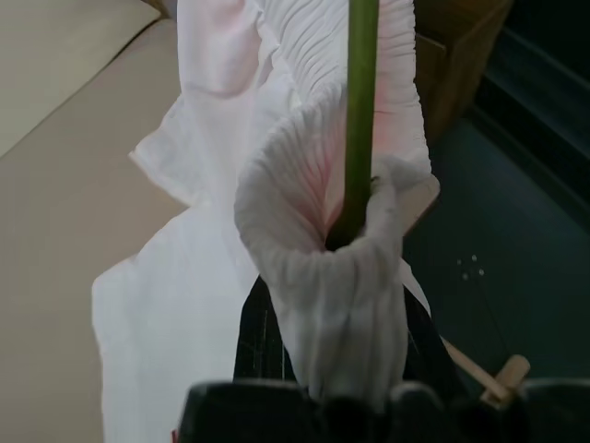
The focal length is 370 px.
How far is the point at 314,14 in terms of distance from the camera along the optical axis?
111 mm

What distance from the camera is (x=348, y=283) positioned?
0.233 ft

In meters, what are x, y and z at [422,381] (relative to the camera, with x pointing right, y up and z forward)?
(0.024, -0.029, 0.064)

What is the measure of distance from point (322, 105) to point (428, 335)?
0.052 metres

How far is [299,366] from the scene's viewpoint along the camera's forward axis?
0.225 feet

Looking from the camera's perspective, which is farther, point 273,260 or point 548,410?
point 273,260

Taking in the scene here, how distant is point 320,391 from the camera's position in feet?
0.228

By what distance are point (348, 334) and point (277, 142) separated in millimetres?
41

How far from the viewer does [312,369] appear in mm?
69

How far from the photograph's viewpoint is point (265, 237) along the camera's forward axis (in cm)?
7.5

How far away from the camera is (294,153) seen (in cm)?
7.5

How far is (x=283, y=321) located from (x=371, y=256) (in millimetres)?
22

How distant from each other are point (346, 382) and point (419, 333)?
0.059 feet

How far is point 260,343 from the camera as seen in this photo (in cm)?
7.0

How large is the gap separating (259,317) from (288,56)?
0.090 metres

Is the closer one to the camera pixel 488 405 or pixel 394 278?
pixel 488 405

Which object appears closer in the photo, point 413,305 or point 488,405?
point 488,405

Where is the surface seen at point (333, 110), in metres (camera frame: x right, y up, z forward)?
(0.009, 0.023, 0.075)

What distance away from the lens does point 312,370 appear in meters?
0.069

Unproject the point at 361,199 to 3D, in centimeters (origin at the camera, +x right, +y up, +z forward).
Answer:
(1.5, 0.4, 7.5)

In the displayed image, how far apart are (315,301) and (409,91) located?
2.54 inches
